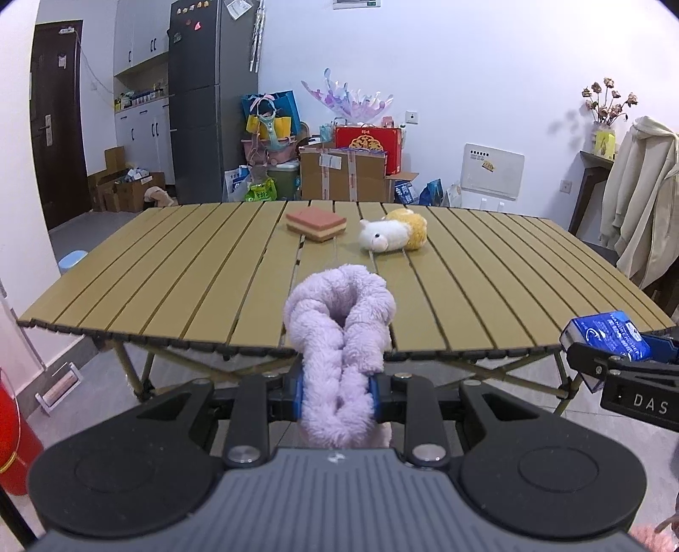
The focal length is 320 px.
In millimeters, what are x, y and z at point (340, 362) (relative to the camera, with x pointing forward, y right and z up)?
(124, 1, -31)

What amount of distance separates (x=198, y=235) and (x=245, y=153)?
1.88m

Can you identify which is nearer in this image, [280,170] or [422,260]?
[422,260]

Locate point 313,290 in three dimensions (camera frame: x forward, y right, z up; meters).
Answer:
(0.154, -0.012, -0.003)

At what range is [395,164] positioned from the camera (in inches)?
68.52

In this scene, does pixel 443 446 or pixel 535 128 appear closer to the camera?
pixel 443 446

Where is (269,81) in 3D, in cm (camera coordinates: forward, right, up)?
(213.3, -55.5, 162.3)

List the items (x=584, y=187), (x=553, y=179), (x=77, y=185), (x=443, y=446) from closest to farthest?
1. (x=443, y=446)
2. (x=584, y=187)
3. (x=553, y=179)
4. (x=77, y=185)

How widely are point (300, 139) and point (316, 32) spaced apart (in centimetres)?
89.5

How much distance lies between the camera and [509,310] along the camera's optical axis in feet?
1.27

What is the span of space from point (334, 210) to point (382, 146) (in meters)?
1.20

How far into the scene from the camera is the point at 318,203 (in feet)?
2.50

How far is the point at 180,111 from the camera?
6.305ft

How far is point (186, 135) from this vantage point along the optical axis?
2011 millimetres

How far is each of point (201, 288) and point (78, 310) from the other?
206 mm

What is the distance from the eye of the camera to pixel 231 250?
1.732 ft

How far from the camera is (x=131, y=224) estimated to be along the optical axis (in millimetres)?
664

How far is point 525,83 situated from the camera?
1.53m

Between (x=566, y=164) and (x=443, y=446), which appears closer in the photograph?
(x=443, y=446)

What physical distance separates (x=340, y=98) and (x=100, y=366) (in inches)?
82.95

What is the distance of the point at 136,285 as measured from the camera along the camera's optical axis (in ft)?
1.37

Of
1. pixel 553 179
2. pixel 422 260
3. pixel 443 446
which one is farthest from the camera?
pixel 553 179

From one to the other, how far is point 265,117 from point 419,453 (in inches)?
88.19
